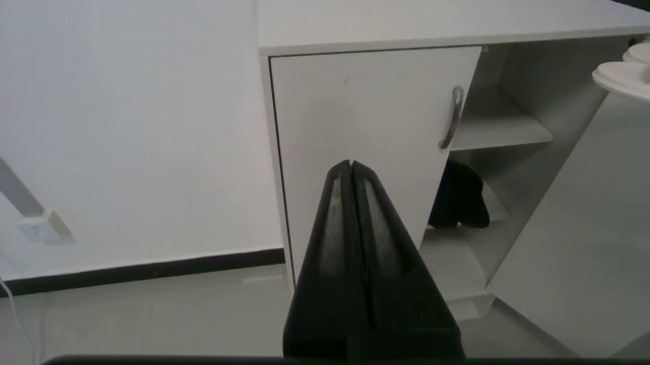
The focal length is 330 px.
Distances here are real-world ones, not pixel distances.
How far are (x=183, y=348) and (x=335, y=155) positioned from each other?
78.3cm

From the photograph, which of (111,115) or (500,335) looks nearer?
(111,115)

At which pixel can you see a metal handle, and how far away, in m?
(454, 116), 0.449 m

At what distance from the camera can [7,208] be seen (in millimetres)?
798

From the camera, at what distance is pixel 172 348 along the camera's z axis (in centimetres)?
91.0

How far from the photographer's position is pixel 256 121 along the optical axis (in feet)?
2.45

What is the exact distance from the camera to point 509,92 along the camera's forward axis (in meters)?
0.74

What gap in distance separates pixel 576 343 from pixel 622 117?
21.15 inches

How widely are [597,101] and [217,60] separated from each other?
67.4 centimetres

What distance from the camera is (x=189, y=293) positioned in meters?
1.02

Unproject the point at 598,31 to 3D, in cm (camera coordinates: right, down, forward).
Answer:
(34.1, -19.4, 40.7)

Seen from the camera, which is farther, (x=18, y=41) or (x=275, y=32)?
(x=18, y=41)

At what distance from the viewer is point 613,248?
59.8 cm

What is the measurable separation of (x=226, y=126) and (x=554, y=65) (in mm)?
671

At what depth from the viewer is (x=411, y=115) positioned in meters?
0.45

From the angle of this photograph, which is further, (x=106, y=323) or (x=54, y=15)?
(x=106, y=323)

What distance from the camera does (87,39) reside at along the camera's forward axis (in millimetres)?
587

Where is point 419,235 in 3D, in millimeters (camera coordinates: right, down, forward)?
(187, 95, 645)
